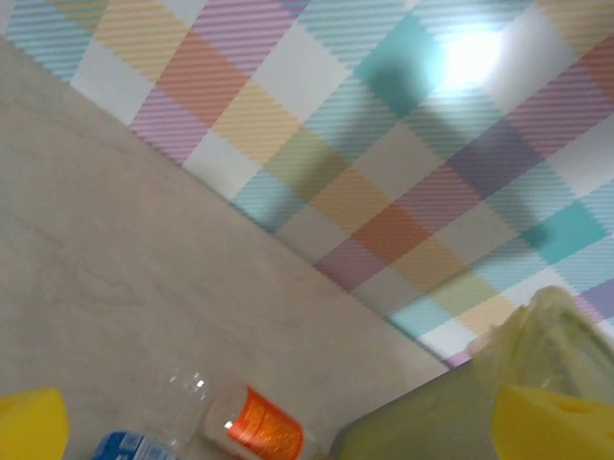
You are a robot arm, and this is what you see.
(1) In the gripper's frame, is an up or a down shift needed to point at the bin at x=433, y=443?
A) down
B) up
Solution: A) down
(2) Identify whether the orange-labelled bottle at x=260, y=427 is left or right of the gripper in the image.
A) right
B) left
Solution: B) left
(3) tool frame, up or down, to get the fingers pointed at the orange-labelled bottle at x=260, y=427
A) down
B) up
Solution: A) down
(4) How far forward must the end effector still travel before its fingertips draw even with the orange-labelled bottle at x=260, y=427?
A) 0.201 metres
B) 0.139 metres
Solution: A) 0.201 metres
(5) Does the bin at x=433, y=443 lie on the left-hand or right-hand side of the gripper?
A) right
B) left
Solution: A) right
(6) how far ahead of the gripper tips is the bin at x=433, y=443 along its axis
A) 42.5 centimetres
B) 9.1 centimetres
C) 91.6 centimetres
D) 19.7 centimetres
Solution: D) 19.7 centimetres
